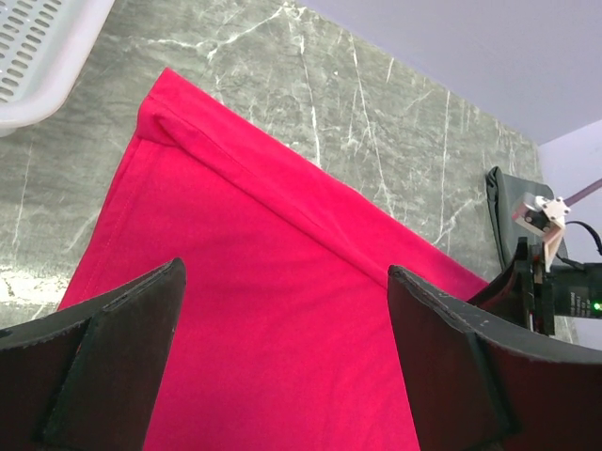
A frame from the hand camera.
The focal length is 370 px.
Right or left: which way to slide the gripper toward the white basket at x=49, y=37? Looks like left.
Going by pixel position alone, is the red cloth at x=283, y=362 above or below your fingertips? The red cloth at x=283, y=362 appears below the fingertips in the frame.
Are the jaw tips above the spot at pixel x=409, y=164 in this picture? No.
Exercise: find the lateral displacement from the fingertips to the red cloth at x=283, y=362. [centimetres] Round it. My estimate is 1 centimetre left.
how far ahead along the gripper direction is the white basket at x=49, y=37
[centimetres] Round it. The white basket at x=49, y=37: 24 centimetres.
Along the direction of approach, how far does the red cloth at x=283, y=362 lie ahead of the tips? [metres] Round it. That'd be 0.05 metres.
